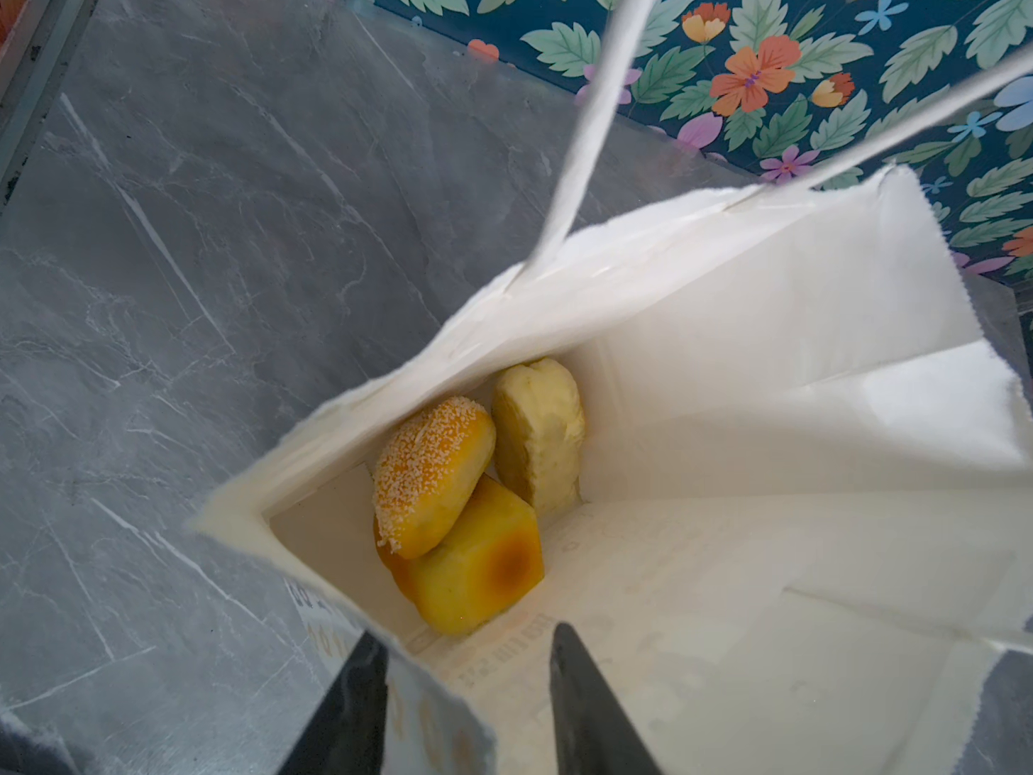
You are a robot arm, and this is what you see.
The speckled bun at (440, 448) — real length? 82 mm.
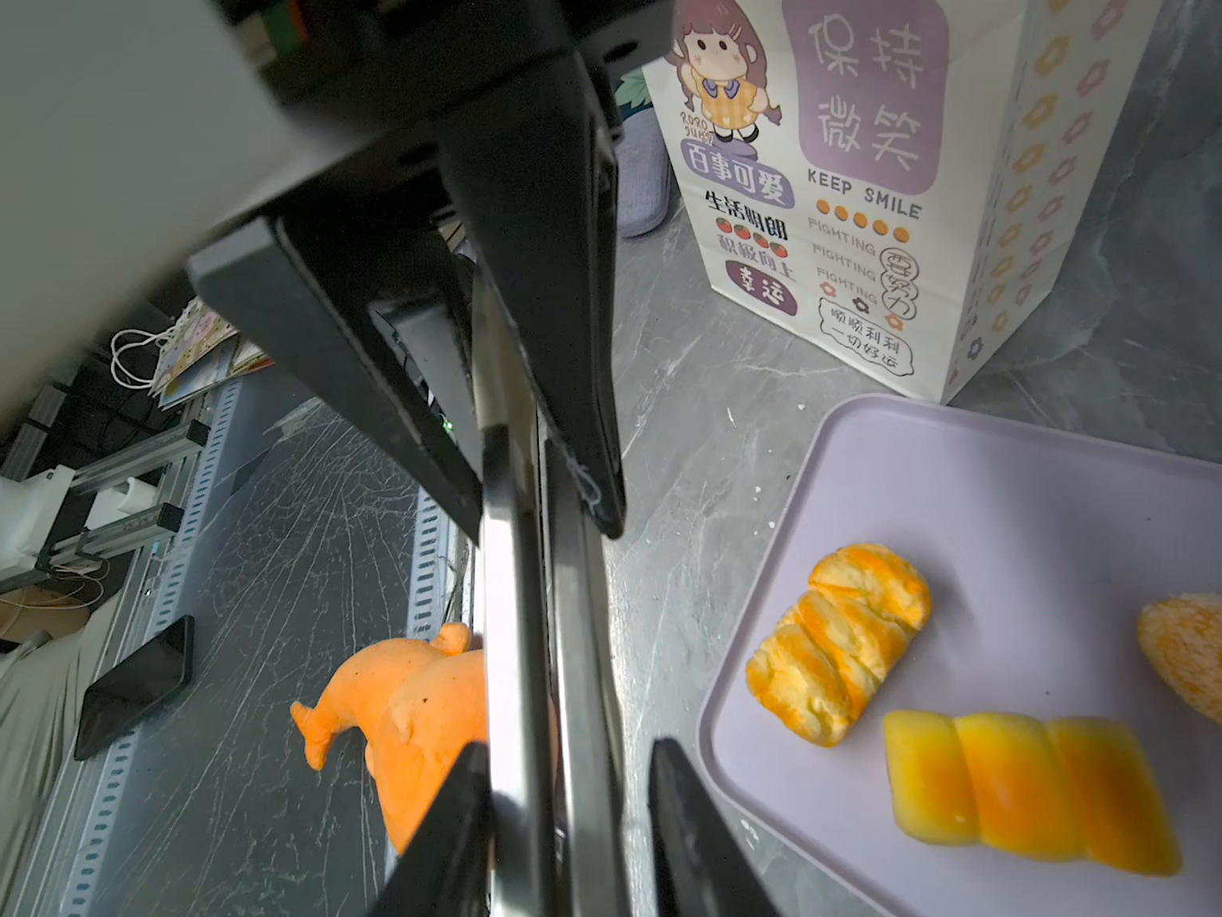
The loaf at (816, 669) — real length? 106 mm.
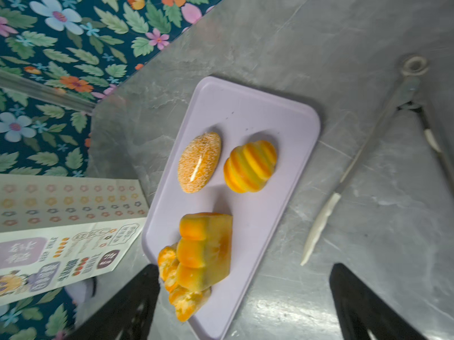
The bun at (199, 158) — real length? 110 mm.
